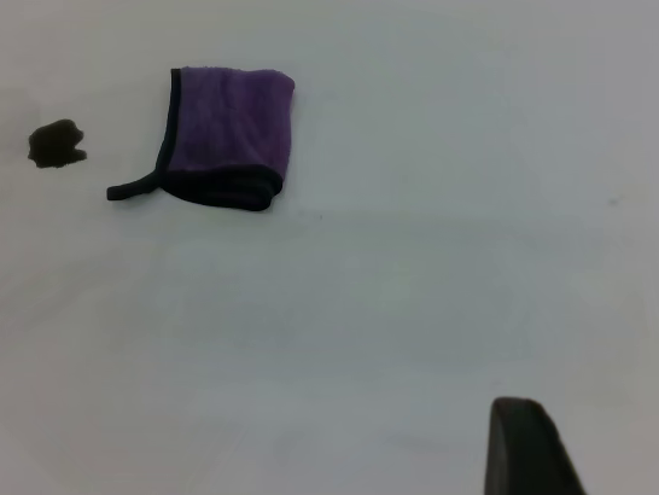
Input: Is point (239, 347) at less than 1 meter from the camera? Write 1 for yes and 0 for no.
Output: 1
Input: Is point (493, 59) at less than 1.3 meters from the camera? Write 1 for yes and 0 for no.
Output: 1
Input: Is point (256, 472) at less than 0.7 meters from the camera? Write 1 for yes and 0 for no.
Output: 1
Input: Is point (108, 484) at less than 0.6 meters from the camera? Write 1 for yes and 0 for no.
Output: 1
